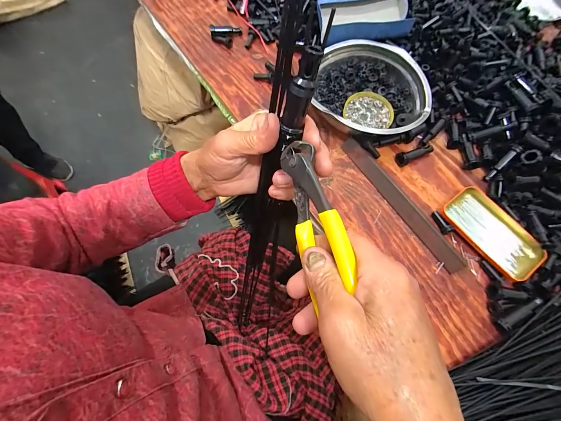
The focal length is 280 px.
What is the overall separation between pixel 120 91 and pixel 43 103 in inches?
17.08

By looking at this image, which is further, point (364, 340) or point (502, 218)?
point (502, 218)

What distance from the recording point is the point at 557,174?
43.9 cm

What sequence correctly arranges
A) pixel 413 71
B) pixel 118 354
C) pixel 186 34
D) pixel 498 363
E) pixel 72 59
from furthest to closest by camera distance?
pixel 72 59, pixel 186 34, pixel 413 71, pixel 498 363, pixel 118 354

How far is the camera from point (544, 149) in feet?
1.480

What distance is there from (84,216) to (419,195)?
0.481m

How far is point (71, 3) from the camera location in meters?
2.067

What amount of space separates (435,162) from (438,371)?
17.34 inches

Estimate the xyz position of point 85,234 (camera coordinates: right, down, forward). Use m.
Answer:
(-0.222, 0.027, 0.321)

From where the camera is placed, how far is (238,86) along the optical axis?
566 mm

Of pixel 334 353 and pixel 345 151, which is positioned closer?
pixel 334 353

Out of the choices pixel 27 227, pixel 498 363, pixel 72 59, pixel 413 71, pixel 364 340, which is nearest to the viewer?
pixel 364 340

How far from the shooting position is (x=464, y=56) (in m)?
0.513

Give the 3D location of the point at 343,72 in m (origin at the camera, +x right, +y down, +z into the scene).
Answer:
(0.119, -0.261, 0.532)

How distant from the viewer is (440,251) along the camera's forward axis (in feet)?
1.407

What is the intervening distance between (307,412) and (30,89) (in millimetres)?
2128

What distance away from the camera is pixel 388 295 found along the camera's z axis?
155 millimetres

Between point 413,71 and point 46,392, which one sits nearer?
point 46,392

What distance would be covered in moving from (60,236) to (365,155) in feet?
1.446

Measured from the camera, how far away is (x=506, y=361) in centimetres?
35.3

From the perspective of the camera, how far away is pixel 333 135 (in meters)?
0.519

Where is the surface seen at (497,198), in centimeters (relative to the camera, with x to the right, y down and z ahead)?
(34.8, -1.9, 45.5)

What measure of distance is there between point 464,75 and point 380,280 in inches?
20.59
